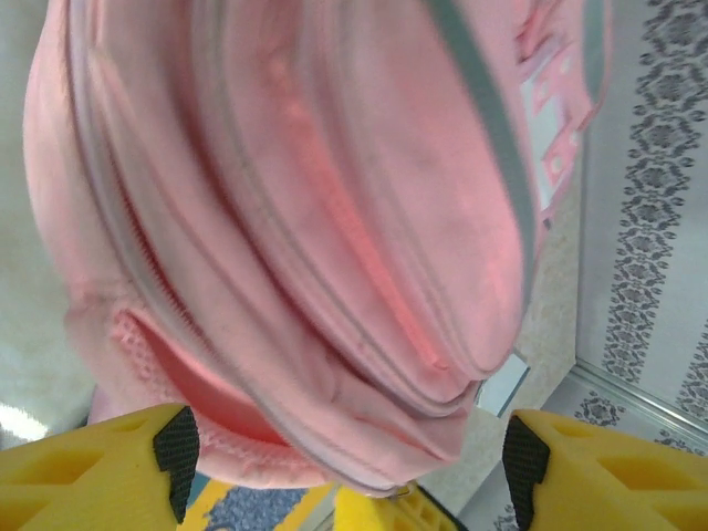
Straight-line distance, the surface at (690, 382) to the surface at (665, 288)?
Answer: approx. 22.1cm
Quick one: depth of the surface at (607, 100)?
Answer: approx. 51.6cm
Compare the surface at (665, 288) with the surface at (667, 415): which one is closer to the camera?
Answer: the surface at (665, 288)
